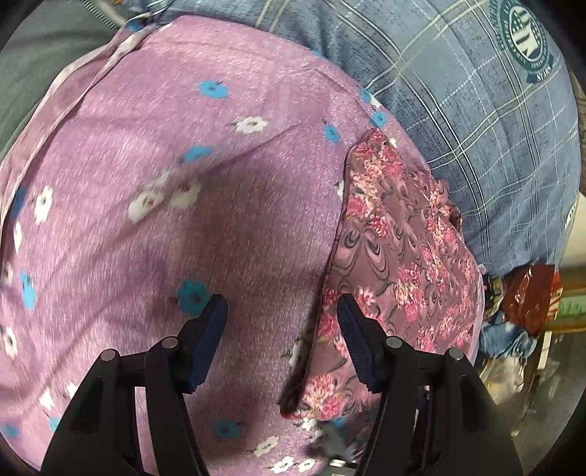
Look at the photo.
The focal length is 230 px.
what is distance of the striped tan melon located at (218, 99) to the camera I can't answer that: there isn't a striped tan melon in the photo.
Compute the depth of the surface at (365, 324) in camera coordinates. 86 millimetres
Tell me which of the surface at (316, 193) and the surface at (147, 206) sits nearer to the lens. the surface at (147, 206)
